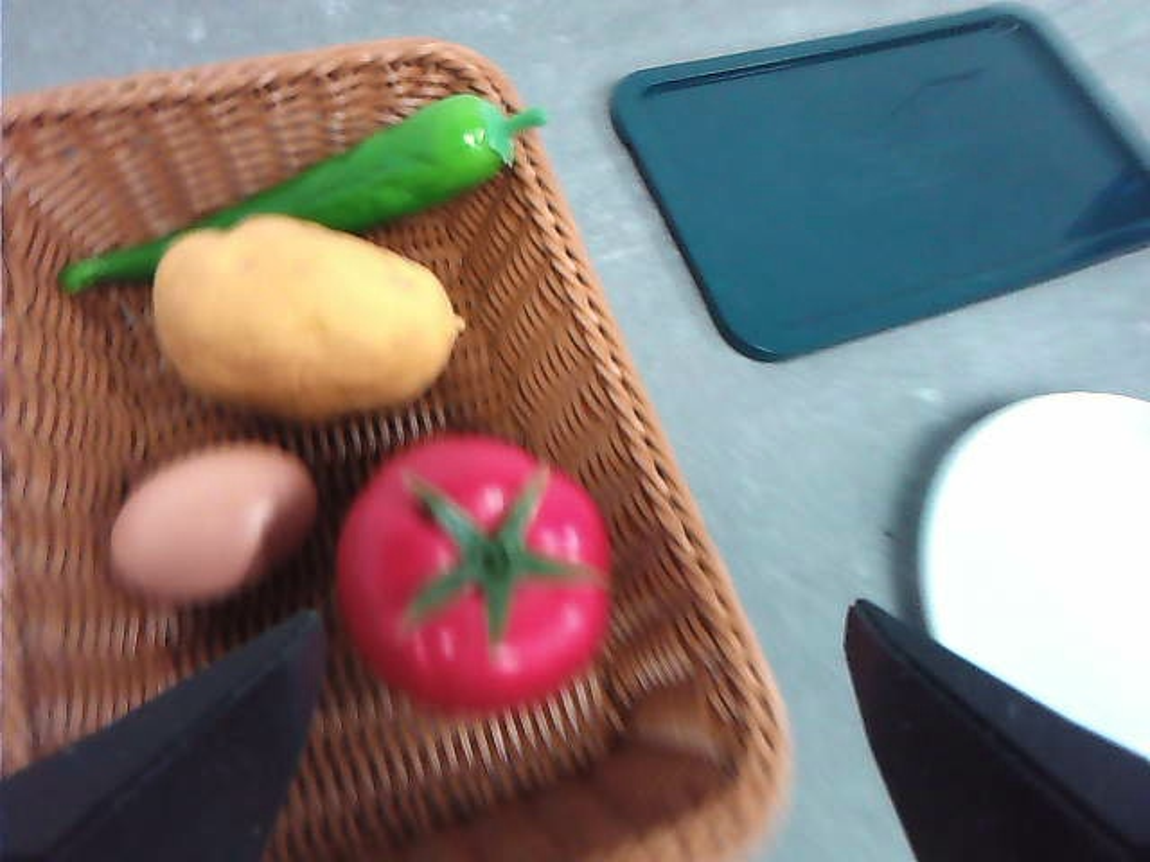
Tell me the width of the egg at pixel <212, 518> in the real world. No need to be exact.

Approx. 4 cm

please estimate depth for the tomato at pixel <471, 568>
No need to be exact.

Approx. 22 cm

